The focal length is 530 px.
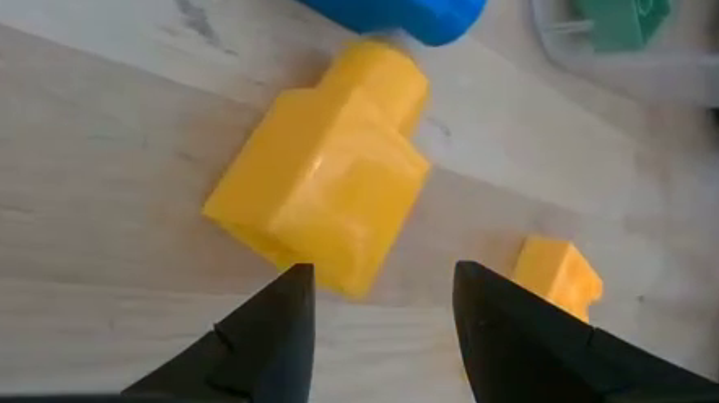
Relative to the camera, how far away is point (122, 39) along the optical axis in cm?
10.5

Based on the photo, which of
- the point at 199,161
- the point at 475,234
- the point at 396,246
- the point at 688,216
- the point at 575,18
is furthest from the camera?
the point at 688,216

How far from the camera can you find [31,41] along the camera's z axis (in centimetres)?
9.4

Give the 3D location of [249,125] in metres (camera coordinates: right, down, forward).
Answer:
(-0.027, -0.018, 0.127)

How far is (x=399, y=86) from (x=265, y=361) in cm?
7.5

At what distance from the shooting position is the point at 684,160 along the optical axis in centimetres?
33.0

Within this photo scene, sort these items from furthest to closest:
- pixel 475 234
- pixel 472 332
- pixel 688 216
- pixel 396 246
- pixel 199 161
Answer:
pixel 688 216, pixel 475 234, pixel 396 246, pixel 199 161, pixel 472 332

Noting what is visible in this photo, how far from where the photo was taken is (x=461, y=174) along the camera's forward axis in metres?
0.184

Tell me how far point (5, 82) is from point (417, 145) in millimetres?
112

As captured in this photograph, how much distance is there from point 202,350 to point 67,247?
0.170 ft

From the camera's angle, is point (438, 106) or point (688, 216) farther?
point (688, 216)

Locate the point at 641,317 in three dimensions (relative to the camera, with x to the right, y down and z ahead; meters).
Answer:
(0.161, 0.066, 0.311)

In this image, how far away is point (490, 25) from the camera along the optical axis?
0.611ft

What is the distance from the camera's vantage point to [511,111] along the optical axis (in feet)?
0.658

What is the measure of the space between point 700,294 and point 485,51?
11.70 inches

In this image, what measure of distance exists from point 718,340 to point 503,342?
0.427 m

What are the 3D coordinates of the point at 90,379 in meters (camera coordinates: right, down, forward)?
(-0.057, 0.037, 0.109)

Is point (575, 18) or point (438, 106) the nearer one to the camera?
point (438, 106)

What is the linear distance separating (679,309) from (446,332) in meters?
0.241

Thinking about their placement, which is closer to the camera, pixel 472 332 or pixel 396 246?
pixel 472 332

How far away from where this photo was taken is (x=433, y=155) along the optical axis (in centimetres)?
17.4

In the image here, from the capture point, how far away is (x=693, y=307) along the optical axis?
37.1 cm

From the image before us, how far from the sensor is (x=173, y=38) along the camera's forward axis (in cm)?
11.2
